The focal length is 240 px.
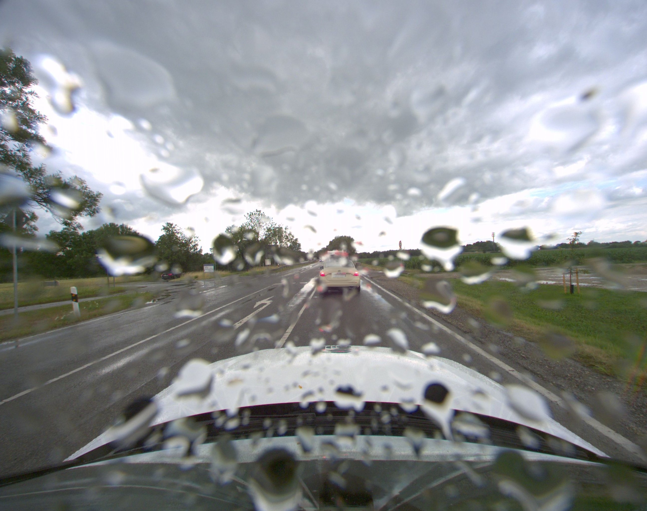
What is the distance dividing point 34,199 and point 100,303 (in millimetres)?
6992

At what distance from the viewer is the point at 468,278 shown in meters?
18.8

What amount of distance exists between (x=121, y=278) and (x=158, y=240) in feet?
30.9

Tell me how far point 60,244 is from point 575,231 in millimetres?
74256

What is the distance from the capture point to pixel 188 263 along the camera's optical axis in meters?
50.5

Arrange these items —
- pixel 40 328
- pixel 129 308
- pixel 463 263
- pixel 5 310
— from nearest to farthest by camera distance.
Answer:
pixel 40 328, pixel 129 308, pixel 5 310, pixel 463 263

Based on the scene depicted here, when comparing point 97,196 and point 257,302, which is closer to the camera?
point 257,302

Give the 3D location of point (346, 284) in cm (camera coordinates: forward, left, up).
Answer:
(990, -76, -124)

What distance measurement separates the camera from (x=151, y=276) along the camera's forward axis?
4743 centimetres

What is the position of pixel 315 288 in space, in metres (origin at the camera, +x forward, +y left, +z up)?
(11.86, 0.60, -1.68)

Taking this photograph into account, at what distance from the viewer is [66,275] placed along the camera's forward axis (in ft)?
157

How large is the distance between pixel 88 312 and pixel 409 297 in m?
11.1

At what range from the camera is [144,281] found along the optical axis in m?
41.0

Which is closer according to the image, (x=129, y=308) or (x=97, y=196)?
(x=129, y=308)

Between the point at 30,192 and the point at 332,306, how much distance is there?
15832 millimetres

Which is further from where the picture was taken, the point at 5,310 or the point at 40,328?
the point at 5,310

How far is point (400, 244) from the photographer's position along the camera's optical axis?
20.4 m

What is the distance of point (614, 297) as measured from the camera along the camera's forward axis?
30.3 ft

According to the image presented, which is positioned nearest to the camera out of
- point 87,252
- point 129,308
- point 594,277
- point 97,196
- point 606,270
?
point 129,308

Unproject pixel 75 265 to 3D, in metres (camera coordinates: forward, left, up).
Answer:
(45.87, 47.91, -2.12)

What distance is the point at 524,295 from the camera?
10930 millimetres

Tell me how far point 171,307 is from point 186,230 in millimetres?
51501

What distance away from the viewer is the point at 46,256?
46.4 m
